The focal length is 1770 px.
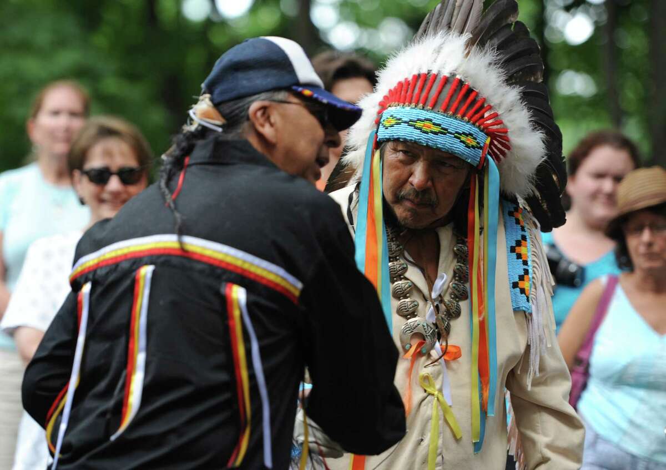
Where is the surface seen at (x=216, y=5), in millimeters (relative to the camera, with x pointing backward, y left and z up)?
(-30281, 1997, 3919)

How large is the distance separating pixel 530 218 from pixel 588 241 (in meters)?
3.77

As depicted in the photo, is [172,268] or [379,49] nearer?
[172,268]

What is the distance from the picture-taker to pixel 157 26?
88.5ft

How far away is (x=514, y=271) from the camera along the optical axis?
5.88 meters

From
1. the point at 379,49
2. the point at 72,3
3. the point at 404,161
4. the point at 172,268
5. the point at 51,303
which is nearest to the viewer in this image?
the point at 172,268

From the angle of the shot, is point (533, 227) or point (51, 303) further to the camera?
point (51, 303)

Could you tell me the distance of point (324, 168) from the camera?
7.96 m

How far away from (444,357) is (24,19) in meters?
15.1

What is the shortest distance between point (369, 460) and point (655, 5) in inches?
514

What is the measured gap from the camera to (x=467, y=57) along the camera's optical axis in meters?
5.81

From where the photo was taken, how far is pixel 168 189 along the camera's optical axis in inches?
159

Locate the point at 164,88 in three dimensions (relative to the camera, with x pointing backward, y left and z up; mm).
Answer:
(-26969, 2565, 2231)

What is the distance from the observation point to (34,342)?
283 inches

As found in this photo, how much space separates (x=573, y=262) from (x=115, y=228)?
5695 mm

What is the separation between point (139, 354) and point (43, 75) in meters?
15.6

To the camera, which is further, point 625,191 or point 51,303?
point 625,191

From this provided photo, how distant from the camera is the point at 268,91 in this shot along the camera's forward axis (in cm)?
407

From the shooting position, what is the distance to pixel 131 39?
86.3 feet

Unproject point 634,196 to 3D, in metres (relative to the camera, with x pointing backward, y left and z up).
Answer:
(-8.59, -1.46, 0.19)

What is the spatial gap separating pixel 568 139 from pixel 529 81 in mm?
41391

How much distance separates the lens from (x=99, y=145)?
26.2 feet

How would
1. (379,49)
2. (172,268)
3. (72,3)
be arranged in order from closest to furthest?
(172,268) → (72,3) → (379,49)
